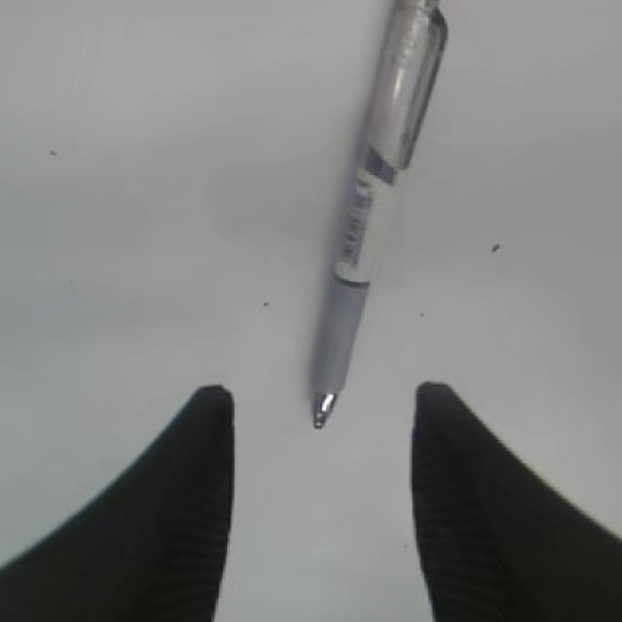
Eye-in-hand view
the pen less than 5.8 cm from the end effector fingertips No.
